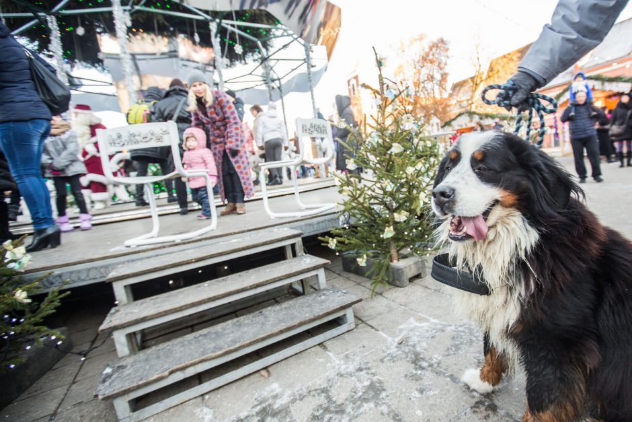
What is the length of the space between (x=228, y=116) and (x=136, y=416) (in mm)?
3500

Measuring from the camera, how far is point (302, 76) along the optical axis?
13.3 metres

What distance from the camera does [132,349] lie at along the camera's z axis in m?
2.02

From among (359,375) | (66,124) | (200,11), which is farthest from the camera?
(200,11)

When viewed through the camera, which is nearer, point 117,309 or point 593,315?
point 593,315

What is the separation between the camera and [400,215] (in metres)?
2.75

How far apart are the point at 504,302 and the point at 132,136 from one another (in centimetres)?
325

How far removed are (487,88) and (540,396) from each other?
161 cm

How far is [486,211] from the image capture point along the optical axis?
4.31ft

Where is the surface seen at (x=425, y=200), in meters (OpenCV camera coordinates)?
(1.01, -0.09, 2.71)

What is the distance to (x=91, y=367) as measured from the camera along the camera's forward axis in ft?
7.42

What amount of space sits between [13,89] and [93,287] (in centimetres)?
231

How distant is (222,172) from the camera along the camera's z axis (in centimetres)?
430

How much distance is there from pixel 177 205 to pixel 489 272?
20.8 feet

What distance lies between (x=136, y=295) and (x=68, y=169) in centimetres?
259

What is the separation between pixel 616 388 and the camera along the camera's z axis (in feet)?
3.68

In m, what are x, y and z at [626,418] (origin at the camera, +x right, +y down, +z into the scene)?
(1.23, 0.82, 1.16)

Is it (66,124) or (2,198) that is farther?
(66,124)

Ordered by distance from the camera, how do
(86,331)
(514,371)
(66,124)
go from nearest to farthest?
(514,371) < (86,331) < (66,124)

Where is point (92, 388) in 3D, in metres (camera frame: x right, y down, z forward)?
(-1.52, 1.21, 2.00)

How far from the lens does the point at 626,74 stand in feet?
78.3

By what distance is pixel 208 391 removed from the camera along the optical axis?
5.98 feet
